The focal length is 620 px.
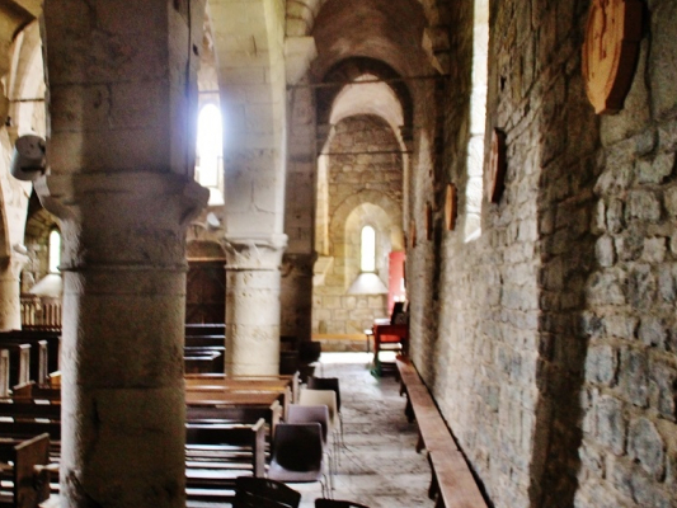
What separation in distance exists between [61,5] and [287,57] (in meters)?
5.28

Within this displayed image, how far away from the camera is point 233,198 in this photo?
25.4 feet

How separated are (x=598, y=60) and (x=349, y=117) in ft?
53.6

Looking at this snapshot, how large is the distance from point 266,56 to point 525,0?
12.6 feet

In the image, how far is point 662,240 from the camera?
2114 millimetres

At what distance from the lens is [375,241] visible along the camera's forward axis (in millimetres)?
19279

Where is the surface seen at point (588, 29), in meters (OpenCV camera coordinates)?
(1.02, -0.92, 2.62)

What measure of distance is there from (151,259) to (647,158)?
2.28 m

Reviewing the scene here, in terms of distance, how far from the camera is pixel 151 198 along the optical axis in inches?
125

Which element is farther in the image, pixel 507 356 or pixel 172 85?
pixel 507 356

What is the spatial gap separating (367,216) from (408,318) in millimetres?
6643

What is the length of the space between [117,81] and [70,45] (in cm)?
32

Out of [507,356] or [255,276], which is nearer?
[507,356]

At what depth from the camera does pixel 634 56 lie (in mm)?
2278

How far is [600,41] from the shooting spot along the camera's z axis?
252 centimetres

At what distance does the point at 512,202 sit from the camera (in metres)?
4.19

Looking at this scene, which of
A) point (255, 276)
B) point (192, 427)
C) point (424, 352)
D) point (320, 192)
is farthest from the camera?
point (320, 192)

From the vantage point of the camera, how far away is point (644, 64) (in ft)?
7.28

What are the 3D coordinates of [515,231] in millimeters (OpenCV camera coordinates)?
(1136, -143, 4095)

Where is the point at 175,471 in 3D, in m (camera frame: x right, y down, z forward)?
(-0.86, 1.16, 3.23)

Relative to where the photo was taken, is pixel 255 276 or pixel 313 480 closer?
pixel 313 480

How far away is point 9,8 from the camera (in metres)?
1.27

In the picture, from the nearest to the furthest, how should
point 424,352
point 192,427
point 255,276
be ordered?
point 192,427 < point 255,276 < point 424,352
